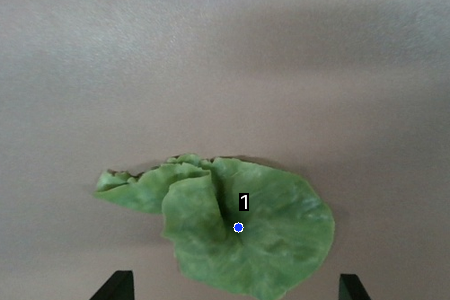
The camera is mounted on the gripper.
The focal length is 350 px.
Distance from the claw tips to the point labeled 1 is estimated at 6.2 cm.
